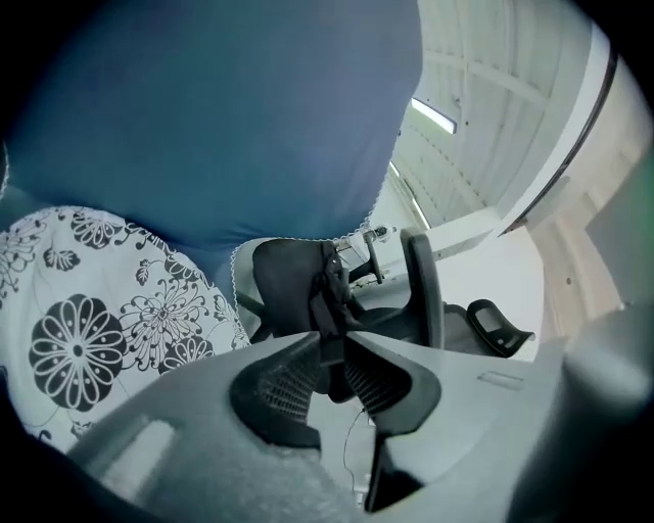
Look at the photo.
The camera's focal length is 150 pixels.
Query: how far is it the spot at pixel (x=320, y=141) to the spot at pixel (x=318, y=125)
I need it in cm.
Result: Best guess: 1.5 cm.
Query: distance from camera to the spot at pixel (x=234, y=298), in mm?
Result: I'd estimate 242 mm.
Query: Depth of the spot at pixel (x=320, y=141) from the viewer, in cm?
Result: 11.8 cm from the camera.
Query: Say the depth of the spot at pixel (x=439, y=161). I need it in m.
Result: It's about 2.494 m away.
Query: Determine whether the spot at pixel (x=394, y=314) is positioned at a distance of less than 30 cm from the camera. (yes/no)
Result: Yes
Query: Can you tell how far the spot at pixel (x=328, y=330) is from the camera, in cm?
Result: Depth: 36.8 cm.
